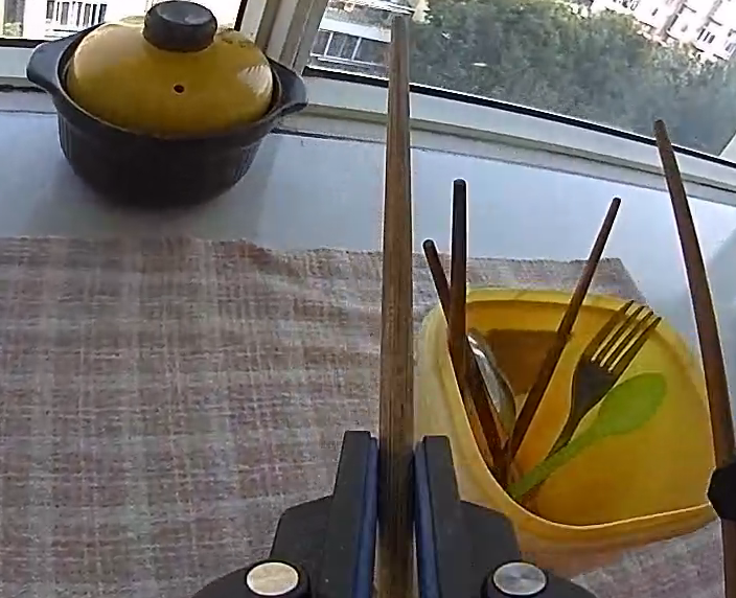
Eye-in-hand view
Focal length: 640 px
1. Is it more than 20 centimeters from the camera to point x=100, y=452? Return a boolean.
true
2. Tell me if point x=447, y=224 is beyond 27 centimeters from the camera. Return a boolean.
true
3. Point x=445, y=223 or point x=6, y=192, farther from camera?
point x=445, y=223
